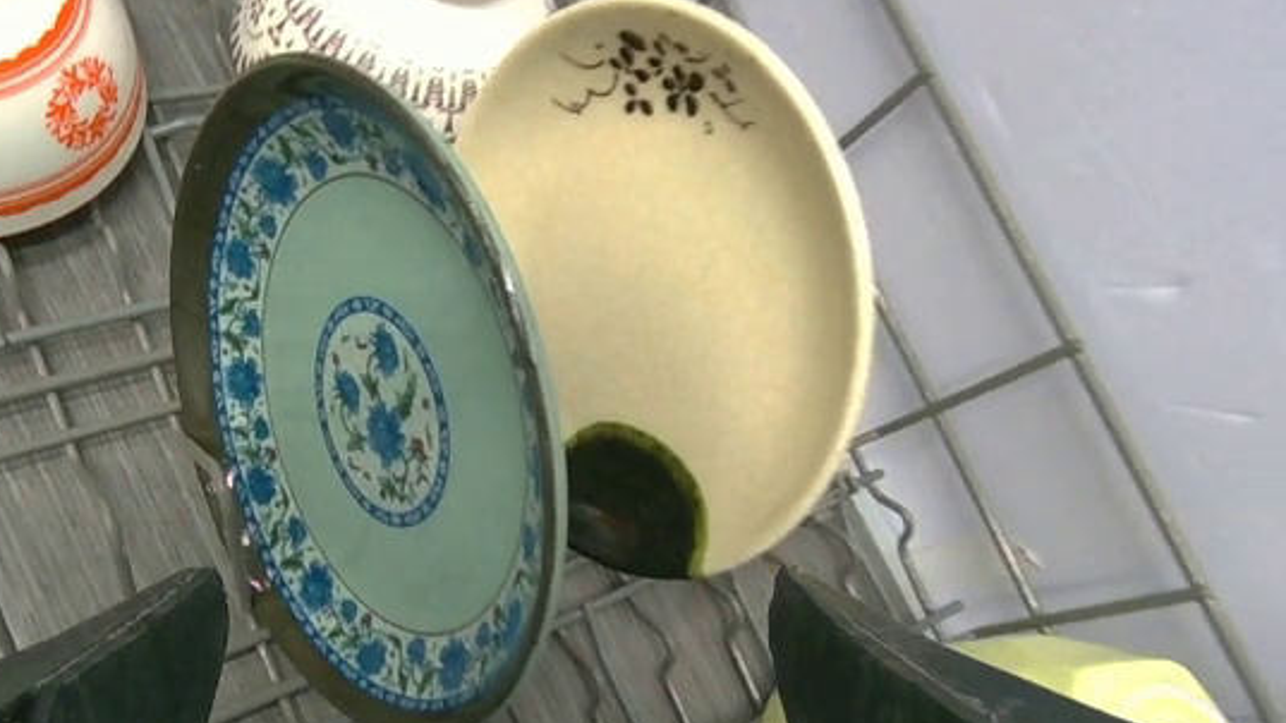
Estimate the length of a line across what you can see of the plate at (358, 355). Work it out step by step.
Real size ≈ 13.9 cm
Opposite edges: (236, 81), (500, 703)
Apparent size = √((500 - 236)² + (703 - 81)²) = 676 px
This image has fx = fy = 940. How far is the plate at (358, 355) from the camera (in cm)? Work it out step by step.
Depth = focal length · real size / apparent size = 940 · 13.9 / 676 = 19.3 cm
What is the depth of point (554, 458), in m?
0.15
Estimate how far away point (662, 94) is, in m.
0.23
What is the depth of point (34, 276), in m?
0.27
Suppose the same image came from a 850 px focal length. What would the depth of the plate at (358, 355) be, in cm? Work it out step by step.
Depth = focal length · real size / apparent size = 850 · 13.9 / 676 = 17.5 cm
